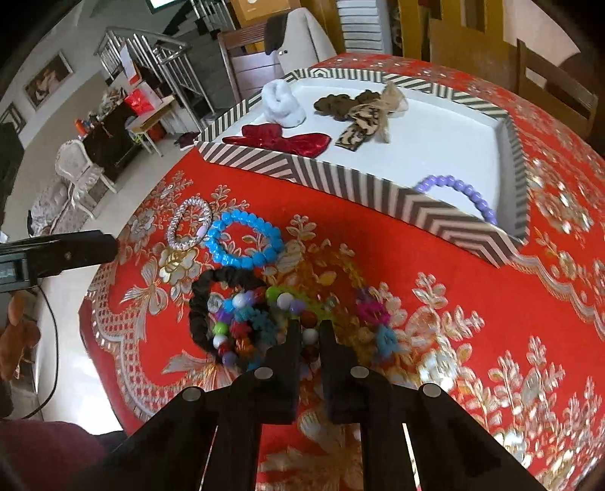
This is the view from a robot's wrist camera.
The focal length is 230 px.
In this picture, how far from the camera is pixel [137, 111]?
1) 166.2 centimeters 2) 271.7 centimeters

1

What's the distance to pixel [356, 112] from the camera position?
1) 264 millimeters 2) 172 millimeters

2

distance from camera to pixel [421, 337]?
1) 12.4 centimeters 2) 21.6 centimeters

1

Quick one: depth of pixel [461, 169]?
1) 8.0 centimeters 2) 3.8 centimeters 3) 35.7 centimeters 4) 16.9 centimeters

4

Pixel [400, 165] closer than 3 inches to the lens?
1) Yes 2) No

2

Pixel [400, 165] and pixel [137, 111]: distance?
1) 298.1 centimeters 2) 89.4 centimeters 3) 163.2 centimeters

1

